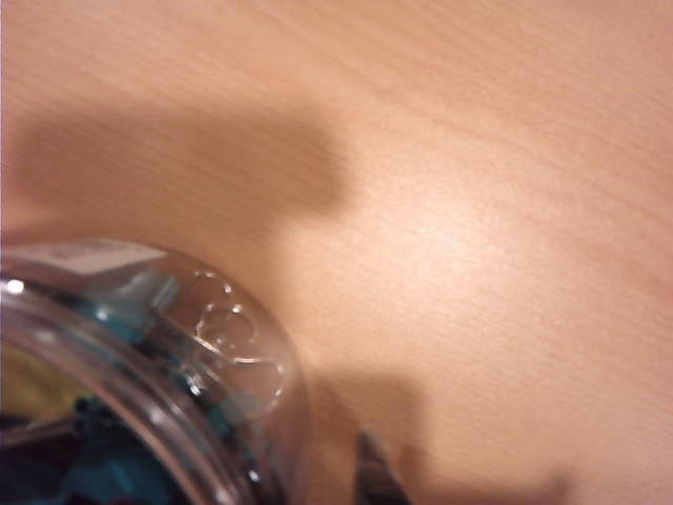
the point at (554, 168) depth estimate ... 0.120 metres.
the point at (469, 344) camera distance ... 0.124 metres.
camera range to the point at (242, 127) ... 0.119 metres.
distance camera to the point at (495, 339) ... 0.124 metres.
the point at (552, 331) depth (from camera) ... 0.124 metres.
d(the point at (443, 222), the point at (554, 168)) ... 0.031 metres.
the point at (177, 269) depth from viewpoint ... 0.119 metres.
